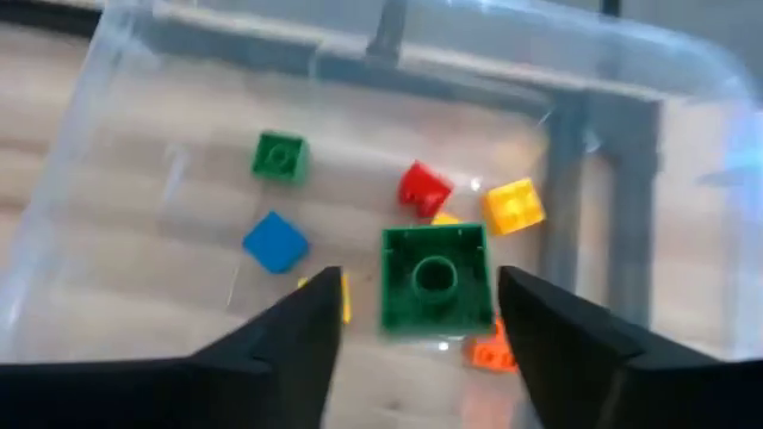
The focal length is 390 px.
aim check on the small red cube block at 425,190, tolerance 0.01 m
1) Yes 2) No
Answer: 2
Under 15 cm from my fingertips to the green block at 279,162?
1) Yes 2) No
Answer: 2
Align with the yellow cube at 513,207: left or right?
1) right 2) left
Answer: 1
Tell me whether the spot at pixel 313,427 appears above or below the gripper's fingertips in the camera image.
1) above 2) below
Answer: 2
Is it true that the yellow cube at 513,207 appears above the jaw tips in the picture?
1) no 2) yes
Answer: 2
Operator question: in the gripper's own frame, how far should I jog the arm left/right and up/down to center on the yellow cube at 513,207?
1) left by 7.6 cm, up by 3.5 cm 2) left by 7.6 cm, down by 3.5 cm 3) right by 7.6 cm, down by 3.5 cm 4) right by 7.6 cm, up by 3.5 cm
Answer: 3
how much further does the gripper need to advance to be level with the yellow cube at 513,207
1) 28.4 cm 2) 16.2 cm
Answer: 2
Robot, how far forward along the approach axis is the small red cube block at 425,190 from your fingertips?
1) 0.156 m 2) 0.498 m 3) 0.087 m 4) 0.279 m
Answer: 1
